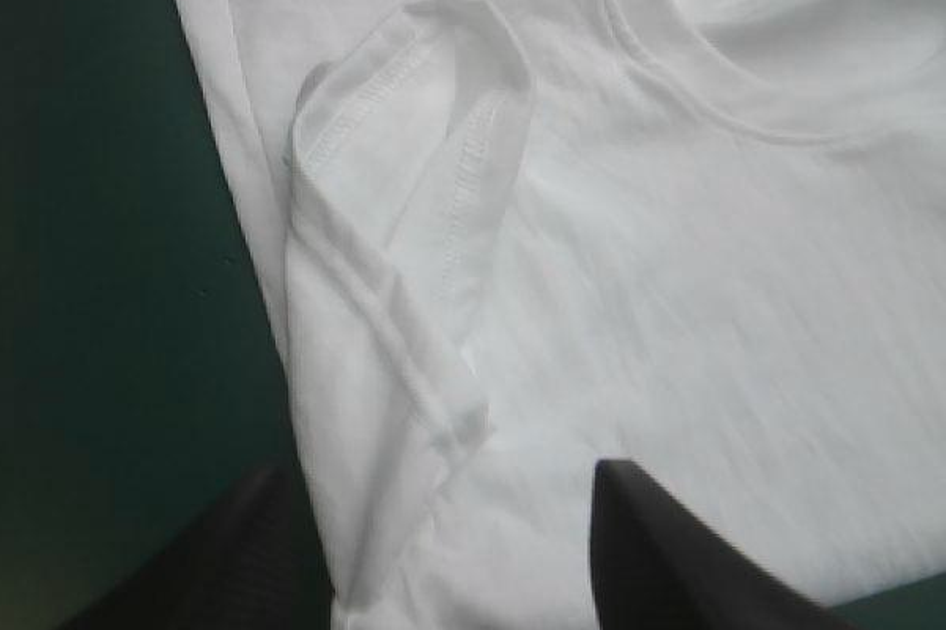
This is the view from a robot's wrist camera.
Should the gripper go up or down in the onboard camera view so it's aimed squarely at the curved neckline located at (726,101)? Reply in plain English.
Go up to aim at the curved neckline located at (726,101).
The curved neckline located at (726,101) on the left side of the tool? Return a boolean.
False
fingertips to the short sleeve located at (395,213), full move in tool frame pls
Reply in plain English.
Move 1.4 centimeters to the left, 0.8 centimeters up and 17.0 centimeters forward.
How far away does the curved neckline located at (726,101) sit from the point where this was shot? Reply in plain English.
30.6 centimeters from the camera.
Could you estimate how far the T-shirt located at (647,369) is from the fingertips of the gripper? Reply in plain English.
Something like 17.1 centimeters.
